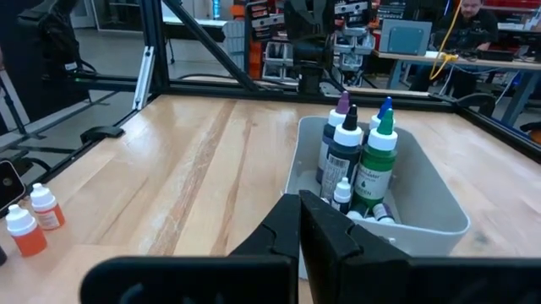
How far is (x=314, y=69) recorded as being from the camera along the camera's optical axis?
0.643 metres

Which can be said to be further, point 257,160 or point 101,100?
point 101,100

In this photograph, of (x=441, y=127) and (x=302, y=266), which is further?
(x=441, y=127)

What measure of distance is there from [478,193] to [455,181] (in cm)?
3.3

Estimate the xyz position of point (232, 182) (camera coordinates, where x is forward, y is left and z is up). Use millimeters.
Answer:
(357, 52, -38)

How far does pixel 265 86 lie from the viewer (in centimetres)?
68.1

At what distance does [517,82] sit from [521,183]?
3118 millimetres

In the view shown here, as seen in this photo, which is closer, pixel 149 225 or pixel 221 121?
pixel 149 225

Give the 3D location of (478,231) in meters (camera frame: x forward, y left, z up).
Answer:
(0.305, -0.231, -0.088)

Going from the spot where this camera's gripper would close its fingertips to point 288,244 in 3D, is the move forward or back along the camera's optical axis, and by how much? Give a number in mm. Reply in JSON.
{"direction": "back", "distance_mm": 45}

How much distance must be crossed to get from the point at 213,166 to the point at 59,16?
1.777 ft

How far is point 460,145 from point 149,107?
61.3 centimetres

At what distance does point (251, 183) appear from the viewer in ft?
1.174

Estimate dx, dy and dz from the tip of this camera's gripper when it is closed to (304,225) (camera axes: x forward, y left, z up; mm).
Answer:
(-22, 0, -5)

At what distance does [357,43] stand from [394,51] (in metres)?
0.288

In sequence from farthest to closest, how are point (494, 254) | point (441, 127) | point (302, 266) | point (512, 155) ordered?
point (441, 127), point (512, 155), point (494, 254), point (302, 266)

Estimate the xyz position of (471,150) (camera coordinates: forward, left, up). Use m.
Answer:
(0.490, -0.358, 0.004)

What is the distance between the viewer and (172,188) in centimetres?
33.8

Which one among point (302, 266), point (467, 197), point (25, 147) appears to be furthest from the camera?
point (25, 147)

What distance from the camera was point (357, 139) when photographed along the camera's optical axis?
0.923ft

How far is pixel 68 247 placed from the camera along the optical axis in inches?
9.87

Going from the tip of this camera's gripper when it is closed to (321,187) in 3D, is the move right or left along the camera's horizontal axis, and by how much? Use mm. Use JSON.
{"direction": "right", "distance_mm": 49}

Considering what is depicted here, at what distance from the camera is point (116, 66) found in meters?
3.133

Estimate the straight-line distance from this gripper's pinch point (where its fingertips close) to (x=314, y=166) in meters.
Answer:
0.275

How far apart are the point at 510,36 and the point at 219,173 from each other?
446.6cm

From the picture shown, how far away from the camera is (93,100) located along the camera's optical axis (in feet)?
9.729

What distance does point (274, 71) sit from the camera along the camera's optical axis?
7.176 feet
